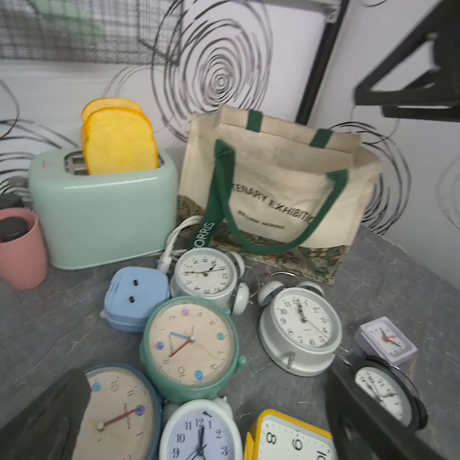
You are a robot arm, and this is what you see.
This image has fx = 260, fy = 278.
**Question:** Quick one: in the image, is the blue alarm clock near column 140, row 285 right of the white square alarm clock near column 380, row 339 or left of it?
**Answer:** Left.

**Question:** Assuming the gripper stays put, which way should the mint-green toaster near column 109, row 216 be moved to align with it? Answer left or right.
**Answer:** Right.

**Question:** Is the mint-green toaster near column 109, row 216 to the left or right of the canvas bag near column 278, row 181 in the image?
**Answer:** Left.

